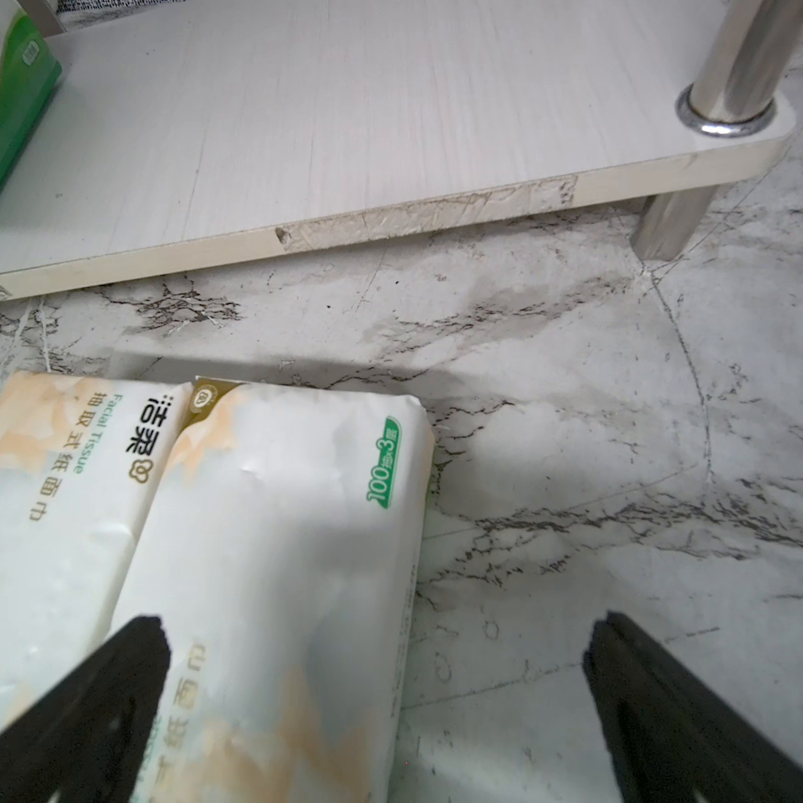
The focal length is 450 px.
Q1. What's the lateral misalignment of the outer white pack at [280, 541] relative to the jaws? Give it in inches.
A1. 1.2 in left

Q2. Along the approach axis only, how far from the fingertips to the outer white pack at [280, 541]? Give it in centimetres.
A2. About 3.9 cm

